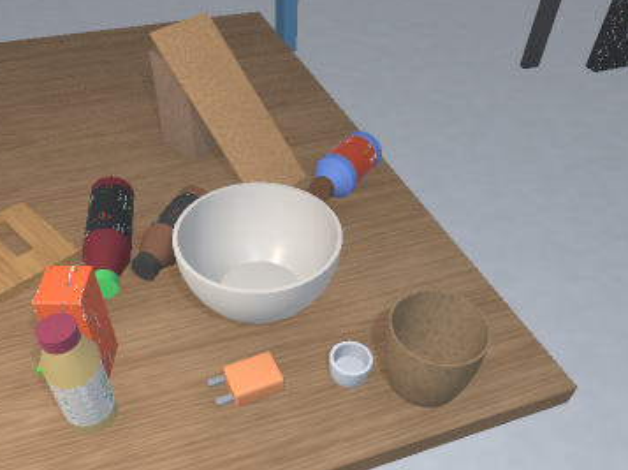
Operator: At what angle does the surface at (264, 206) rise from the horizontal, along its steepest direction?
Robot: About 77 deg.
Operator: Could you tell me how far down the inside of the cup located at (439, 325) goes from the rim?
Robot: About 0.074 m.
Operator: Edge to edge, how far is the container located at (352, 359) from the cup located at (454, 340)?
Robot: About 0.011 m.
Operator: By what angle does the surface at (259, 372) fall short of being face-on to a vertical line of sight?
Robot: About 0 deg.
